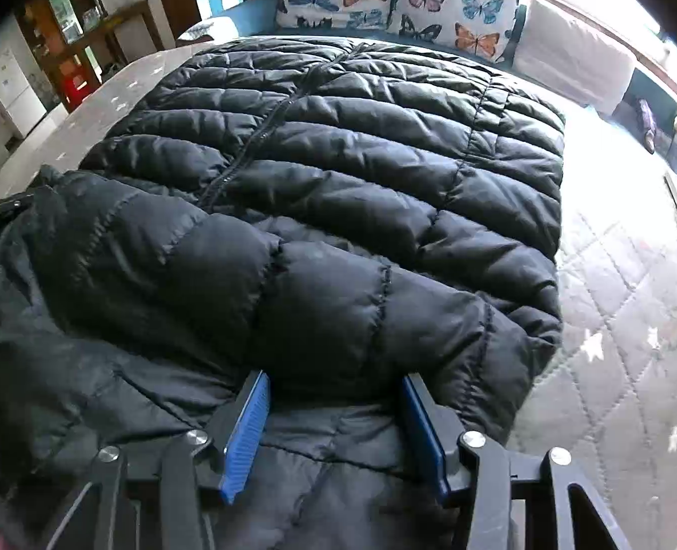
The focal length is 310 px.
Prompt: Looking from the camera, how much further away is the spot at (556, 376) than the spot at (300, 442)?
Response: 4.4 centimetres.

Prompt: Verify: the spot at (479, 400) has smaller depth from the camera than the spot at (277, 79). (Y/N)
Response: Y.

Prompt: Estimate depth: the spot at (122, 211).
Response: 13.0 centimetres.

